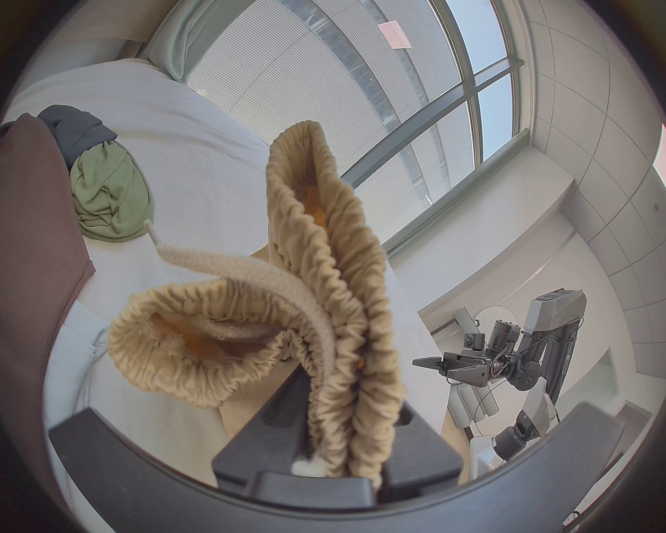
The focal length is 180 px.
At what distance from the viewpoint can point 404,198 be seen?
5.816ft

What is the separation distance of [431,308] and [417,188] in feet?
4.767

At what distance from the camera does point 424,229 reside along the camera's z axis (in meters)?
1.921

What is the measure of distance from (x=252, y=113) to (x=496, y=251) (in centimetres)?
241.5

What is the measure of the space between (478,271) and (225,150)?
7.439 ft

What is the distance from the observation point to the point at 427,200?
1.923 meters

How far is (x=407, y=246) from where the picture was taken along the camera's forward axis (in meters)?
2.047

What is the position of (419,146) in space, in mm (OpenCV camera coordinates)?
(768, -1075, 1325)

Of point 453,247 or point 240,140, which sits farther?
point 453,247

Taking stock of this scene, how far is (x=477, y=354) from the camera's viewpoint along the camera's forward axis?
0.851 feet

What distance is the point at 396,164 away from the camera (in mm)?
1407

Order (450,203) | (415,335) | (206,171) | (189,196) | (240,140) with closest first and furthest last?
(189,196) < (206,171) < (240,140) < (415,335) < (450,203)

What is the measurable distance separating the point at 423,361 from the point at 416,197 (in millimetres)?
1938

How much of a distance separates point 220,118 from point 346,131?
904mm

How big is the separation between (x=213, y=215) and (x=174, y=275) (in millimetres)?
128

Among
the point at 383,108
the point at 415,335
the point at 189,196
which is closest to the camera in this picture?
the point at 189,196

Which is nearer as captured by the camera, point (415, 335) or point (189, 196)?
point (189, 196)

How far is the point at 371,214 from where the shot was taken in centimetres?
177.8

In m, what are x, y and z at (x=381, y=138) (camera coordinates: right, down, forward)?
(0.386, -1.041, 1.242)

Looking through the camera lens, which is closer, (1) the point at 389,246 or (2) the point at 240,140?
(2) the point at 240,140

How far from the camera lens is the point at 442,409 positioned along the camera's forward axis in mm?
456

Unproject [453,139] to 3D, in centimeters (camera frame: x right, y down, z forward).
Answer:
(121.1, -128.6, 136.3)

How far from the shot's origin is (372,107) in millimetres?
1010
